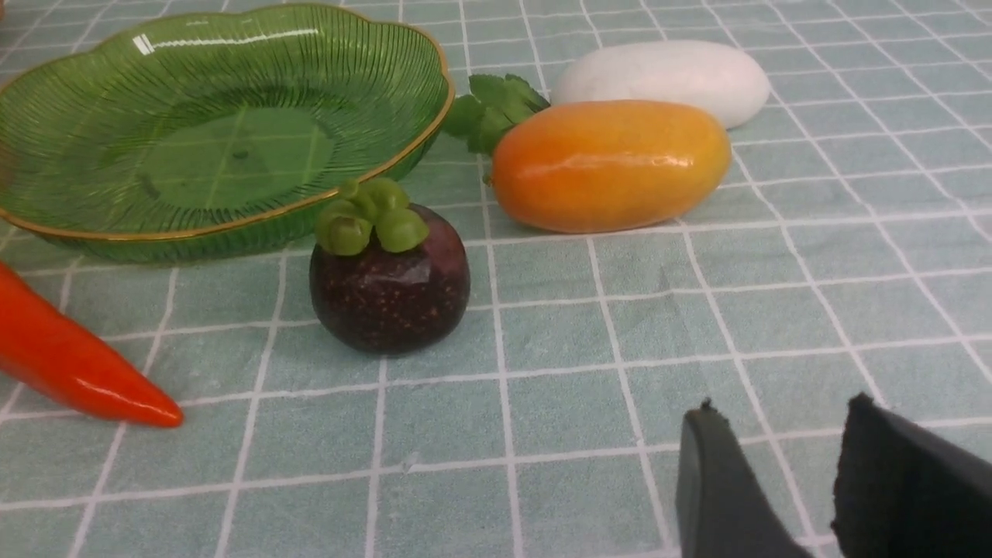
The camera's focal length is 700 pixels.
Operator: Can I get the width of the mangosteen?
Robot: 6.6 cm
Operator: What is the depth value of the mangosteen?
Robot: 26.1 cm
